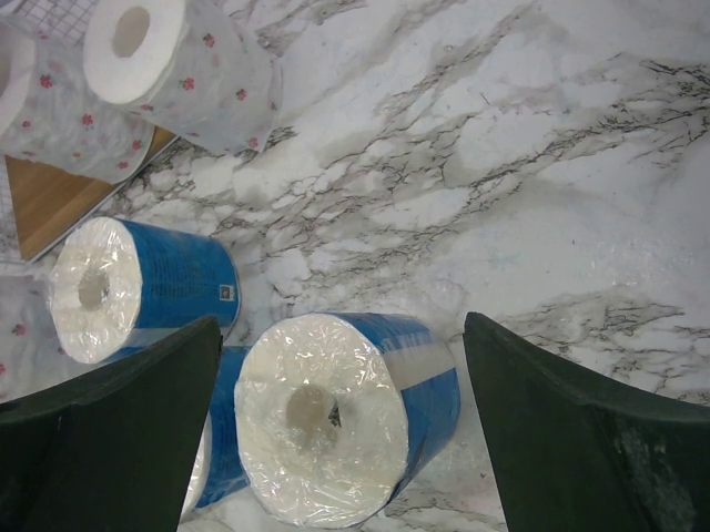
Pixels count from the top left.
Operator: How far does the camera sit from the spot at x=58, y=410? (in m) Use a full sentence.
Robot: From the lens, the spot at x=58, y=410 is about 0.072 m away.
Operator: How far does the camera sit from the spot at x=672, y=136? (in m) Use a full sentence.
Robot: From the lens, the spot at x=672, y=136 is about 0.258 m away.
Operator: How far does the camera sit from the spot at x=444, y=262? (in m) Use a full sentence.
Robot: From the lens, the spot at x=444, y=262 is about 0.311 m away.
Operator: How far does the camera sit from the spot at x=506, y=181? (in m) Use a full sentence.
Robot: From the lens, the spot at x=506, y=181 is about 0.298 m away.
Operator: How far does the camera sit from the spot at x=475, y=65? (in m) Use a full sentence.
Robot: From the lens, the spot at x=475, y=65 is about 0.316 m away.
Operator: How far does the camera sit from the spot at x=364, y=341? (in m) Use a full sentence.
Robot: From the lens, the spot at x=364, y=341 is about 0.217 m away.
